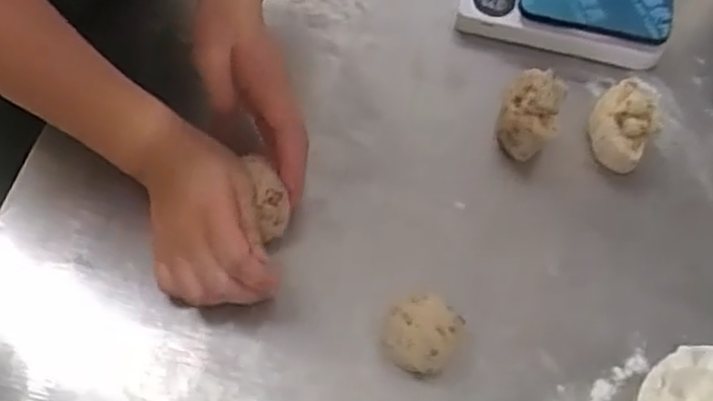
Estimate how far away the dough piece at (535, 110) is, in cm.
55.8
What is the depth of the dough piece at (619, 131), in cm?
56.1
